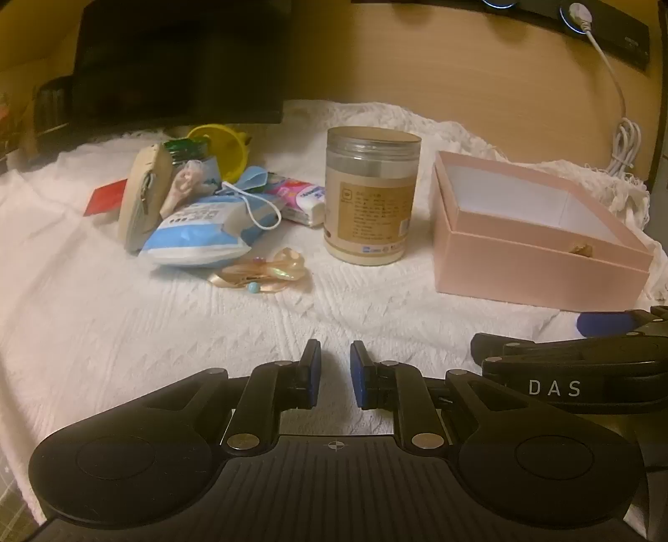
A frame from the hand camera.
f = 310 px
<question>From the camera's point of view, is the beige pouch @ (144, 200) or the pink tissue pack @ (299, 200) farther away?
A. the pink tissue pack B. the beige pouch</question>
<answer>A</answer>
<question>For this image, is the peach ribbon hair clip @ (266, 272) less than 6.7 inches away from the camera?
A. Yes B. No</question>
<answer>B</answer>
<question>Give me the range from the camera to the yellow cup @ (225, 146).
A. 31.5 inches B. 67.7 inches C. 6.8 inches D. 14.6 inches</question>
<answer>D</answer>
